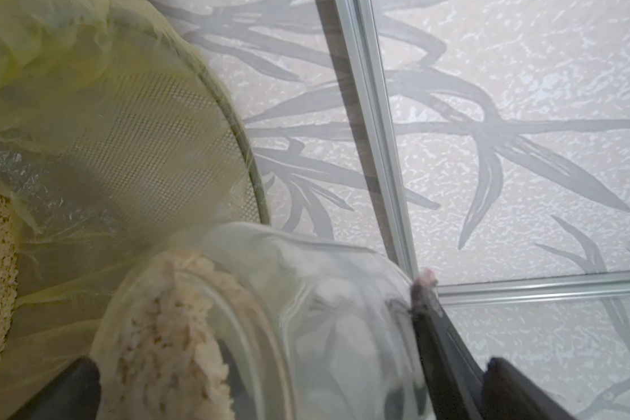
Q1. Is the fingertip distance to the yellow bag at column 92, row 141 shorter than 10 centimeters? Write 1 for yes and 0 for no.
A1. 0

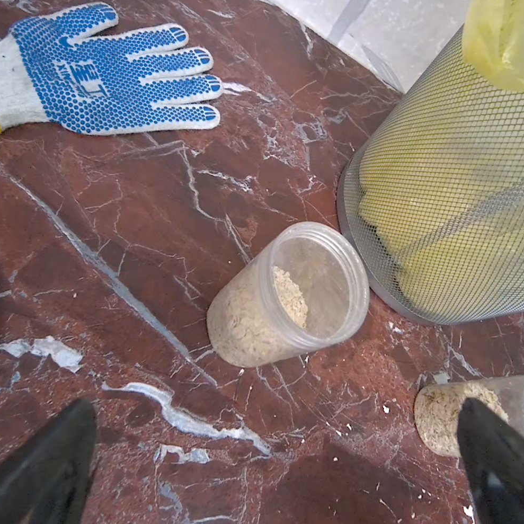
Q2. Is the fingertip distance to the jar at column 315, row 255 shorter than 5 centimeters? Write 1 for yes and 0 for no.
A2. 0

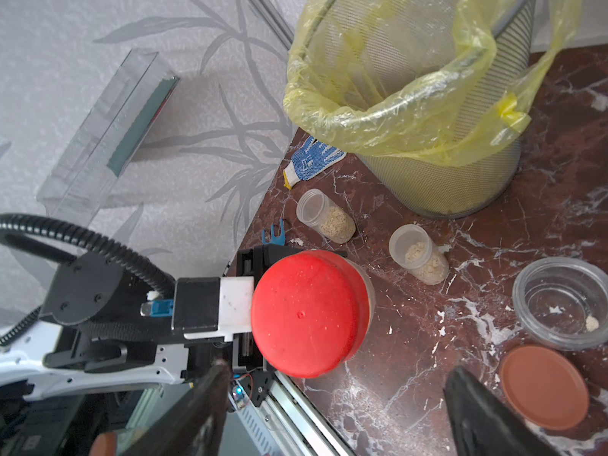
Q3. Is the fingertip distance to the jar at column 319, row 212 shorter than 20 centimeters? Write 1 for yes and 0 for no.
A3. 0

